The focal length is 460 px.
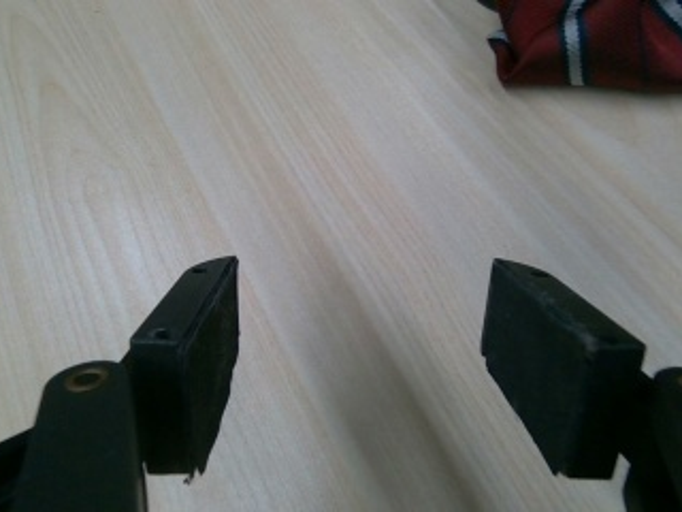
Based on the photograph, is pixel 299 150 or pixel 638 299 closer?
pixel 638 299

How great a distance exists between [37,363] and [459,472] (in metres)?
0.14

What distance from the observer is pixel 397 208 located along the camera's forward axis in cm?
15.5

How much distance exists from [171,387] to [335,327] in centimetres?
8.2

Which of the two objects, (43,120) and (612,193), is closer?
(612,193)

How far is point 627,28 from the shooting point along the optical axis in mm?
145

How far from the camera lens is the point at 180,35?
18.2 cm

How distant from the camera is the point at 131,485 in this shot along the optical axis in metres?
0.05

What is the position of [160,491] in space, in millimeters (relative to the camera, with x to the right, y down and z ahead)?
(-53, 69, 132)

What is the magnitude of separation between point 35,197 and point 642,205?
211 mm

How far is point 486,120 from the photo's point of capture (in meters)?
0.16

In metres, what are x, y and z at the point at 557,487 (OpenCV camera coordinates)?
(0.059, 0.063, 0.129)

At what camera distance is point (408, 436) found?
0.14 meters

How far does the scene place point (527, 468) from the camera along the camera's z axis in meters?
0.13

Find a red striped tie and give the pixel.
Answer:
(614, 43)

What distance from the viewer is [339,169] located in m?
0.16

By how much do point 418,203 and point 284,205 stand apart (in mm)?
45

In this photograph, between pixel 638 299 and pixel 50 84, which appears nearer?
pixel 638 299
